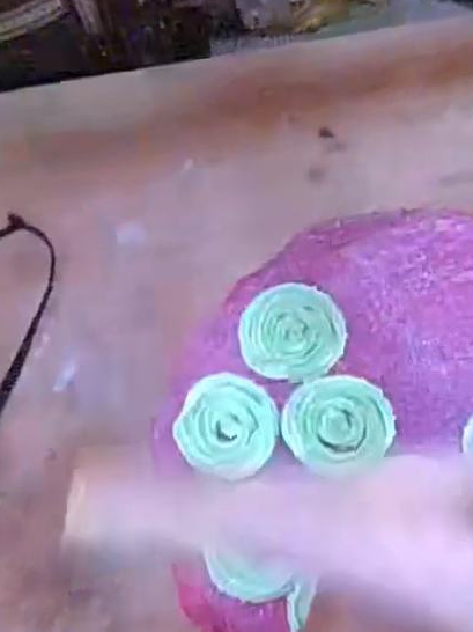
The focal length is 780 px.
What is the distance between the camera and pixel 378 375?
557 millimetres

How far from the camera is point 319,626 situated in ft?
1.024

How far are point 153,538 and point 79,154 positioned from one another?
1.073 feet

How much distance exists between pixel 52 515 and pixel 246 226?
27.1 centimetres

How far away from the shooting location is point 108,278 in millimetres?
638

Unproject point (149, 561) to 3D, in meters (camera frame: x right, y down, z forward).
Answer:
(-0.057, 0.165, 0.522)

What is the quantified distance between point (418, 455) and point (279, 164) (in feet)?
0.918

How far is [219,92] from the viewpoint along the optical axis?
2.184 ft

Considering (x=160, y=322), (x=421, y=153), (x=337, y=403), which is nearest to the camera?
(x=337, y=403)

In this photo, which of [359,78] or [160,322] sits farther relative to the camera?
[359,78]

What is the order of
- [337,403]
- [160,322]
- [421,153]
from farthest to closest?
[421,153]
[160,322]
[337,403]

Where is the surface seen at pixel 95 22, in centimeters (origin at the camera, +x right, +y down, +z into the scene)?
(-12.6, -26.4, 71.6)

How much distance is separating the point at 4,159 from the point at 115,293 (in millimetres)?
164

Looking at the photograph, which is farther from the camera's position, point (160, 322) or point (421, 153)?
point (421, 153)

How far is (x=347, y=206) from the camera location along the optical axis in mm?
663

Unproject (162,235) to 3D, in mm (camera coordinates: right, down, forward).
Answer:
(-60, -66, 644)

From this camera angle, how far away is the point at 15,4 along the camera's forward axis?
697 mm

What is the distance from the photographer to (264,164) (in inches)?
26.22

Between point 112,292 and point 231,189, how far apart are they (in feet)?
0.429

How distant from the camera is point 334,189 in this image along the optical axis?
667 millimetres

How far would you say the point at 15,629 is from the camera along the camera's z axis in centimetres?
52.0

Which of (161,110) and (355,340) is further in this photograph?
(161,110)

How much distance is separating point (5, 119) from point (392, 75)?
0.339 meters
